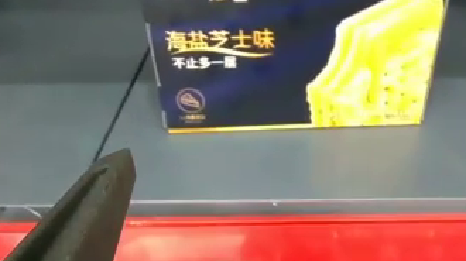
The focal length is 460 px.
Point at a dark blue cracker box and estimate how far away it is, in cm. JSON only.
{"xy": [291, 33], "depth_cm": 29.1}
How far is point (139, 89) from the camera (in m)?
0.362
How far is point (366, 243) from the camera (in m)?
0.263
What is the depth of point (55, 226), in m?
0.091
